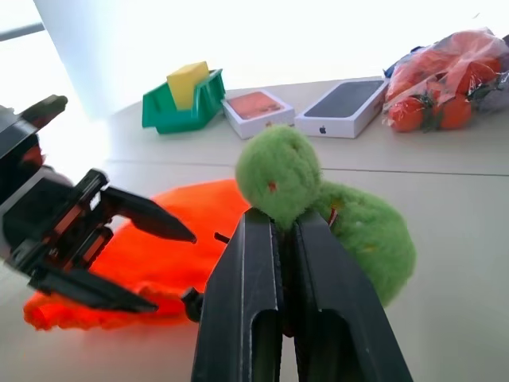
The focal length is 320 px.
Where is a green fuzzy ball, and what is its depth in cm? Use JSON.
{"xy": [306, 187], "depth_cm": 8.5}
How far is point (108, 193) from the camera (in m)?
0.208
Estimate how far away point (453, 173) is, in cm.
30.3
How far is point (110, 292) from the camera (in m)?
0.166
